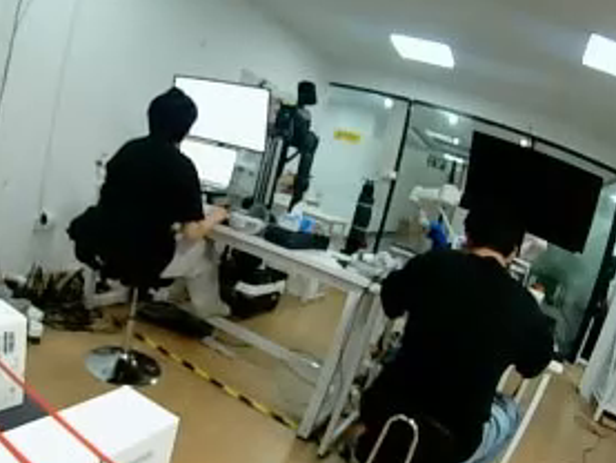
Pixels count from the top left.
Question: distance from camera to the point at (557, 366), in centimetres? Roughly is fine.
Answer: Roughly 148 centimetres.

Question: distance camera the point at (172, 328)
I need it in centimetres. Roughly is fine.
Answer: Depth: 266 centimetres.

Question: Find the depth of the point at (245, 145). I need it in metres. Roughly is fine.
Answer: Depth: 2.45 metres.

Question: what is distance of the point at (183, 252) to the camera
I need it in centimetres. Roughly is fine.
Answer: 205 centimetres, roughly.

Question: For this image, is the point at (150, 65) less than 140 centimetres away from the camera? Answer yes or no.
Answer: no

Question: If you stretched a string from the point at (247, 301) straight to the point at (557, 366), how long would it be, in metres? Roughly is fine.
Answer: ~2.20 metres

